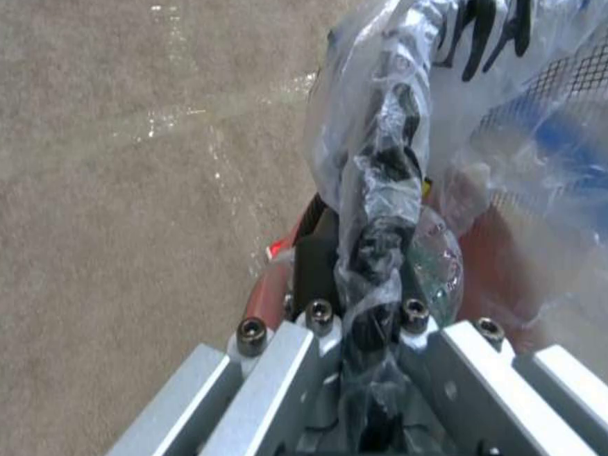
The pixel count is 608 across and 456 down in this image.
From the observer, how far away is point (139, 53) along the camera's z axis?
0.585 meters

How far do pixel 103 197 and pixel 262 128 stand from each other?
27.2 cm

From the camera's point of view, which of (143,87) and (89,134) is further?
(143,87)

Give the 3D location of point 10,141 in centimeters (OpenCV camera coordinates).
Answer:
(-39.2, -8.7, 46.7)

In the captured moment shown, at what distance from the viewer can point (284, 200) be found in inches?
23.35

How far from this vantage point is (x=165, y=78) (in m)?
0.588

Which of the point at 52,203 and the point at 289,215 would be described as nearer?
the point at 52,203

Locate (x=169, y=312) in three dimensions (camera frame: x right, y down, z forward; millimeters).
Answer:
(-180, 86, 467)

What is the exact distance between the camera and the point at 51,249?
1.450ft

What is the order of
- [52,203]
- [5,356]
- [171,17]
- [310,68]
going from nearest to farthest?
[5,356]
[52,203]
[171,17]
[310,68]

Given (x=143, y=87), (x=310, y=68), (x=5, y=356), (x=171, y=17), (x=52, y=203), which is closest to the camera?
(x=5, y=356)

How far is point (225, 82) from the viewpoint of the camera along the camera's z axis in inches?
24.86

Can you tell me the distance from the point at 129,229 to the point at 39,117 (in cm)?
17.5

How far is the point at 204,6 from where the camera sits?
67.5 centimetres

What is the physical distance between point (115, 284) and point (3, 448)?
16.1 centimetres

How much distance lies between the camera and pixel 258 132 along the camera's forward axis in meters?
0.622

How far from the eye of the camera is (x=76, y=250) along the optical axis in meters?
0.453

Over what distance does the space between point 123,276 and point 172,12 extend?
1.285ft

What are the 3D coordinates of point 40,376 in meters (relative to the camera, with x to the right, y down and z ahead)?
(-0.299, 0.127, 0.396)

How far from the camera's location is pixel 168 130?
0.557 m

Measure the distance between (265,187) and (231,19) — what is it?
290mm

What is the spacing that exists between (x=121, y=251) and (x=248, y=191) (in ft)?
0.656

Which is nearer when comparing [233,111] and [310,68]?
[233,111]
